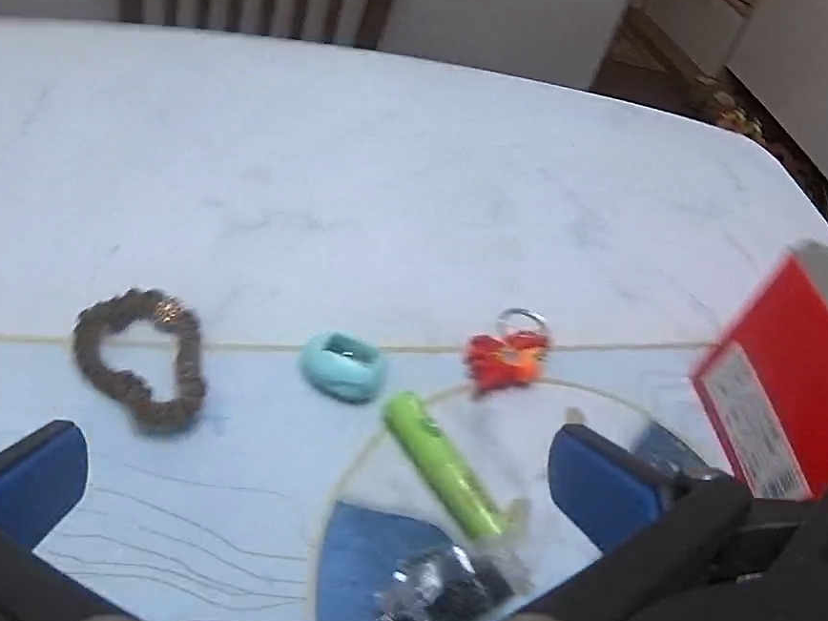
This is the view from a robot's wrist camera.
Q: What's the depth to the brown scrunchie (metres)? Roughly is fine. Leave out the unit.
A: 0.34
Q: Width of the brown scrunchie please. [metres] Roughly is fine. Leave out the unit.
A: 0.06
